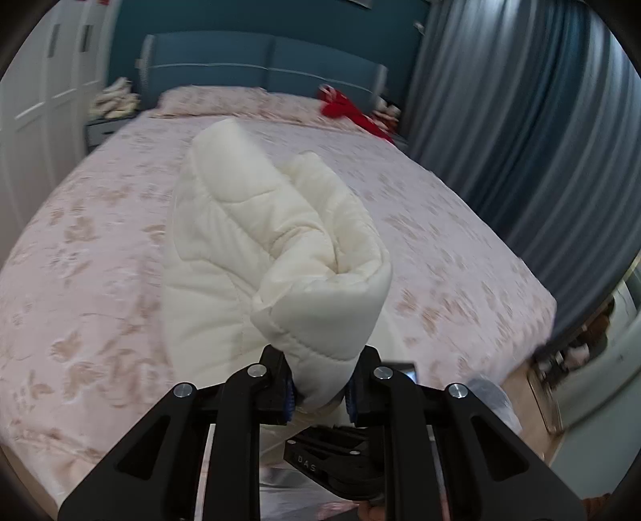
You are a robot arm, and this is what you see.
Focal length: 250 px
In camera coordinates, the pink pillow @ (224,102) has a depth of 1185 mm.
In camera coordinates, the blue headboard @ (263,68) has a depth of 1372 mm.
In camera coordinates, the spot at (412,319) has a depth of 434 mm.
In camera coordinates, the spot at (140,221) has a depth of 440 mm.
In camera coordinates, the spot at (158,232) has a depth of 436 mm.
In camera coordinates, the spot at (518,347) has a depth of 462 mm.
